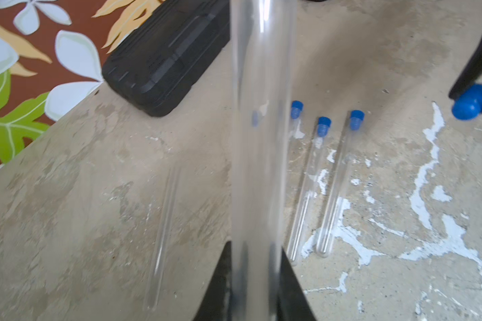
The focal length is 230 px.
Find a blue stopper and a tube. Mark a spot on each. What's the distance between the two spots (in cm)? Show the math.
Blue stopper: at (469, 104), depth: about 14.3 cm
Tube: at (340, 179), depth: about 25.8 cm
Offset across the image: about 7.8 cm
Depth offset = 25.8 - 14.3 = 11.5 cm
Distance = sqrt(offset across the image^2 + depth offset^2) = sqrt(7.8^2 + 11.5^2) = 13.9 cm
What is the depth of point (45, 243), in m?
0.309
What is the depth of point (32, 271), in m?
0.294
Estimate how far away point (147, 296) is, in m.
0.245
